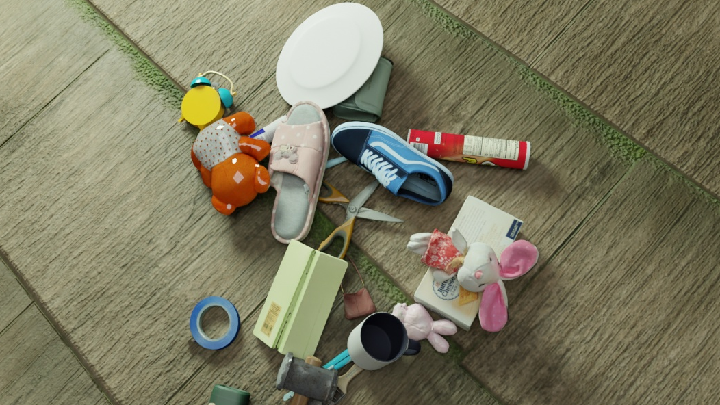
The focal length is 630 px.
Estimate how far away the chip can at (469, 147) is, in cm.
115.4
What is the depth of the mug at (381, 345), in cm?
103.6
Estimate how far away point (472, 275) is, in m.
0.973
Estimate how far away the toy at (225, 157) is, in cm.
119.4
